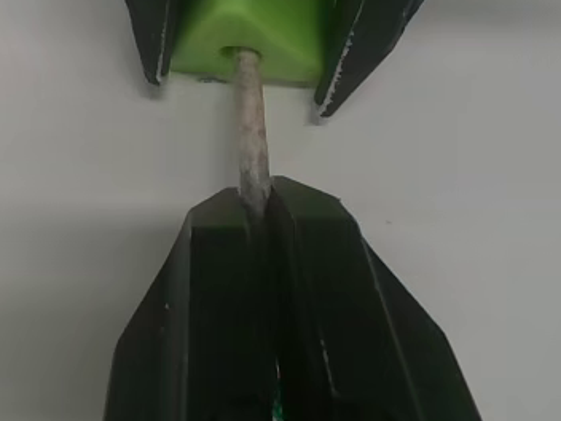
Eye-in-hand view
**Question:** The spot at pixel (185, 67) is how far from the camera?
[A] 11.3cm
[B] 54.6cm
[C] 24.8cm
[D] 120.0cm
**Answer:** A

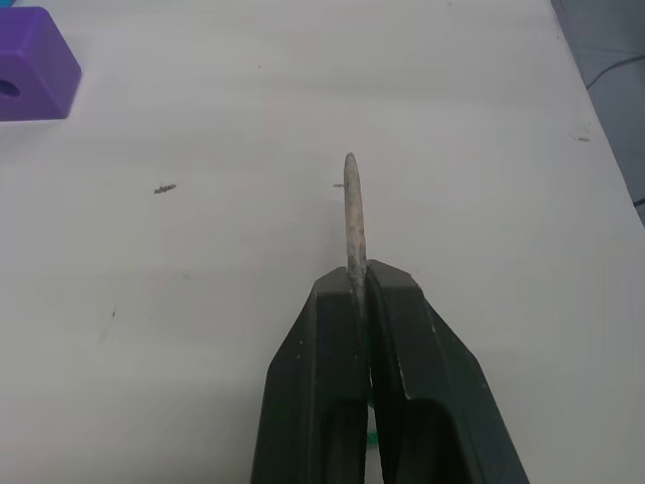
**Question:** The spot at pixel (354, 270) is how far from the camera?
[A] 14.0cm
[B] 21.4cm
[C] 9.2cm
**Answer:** C

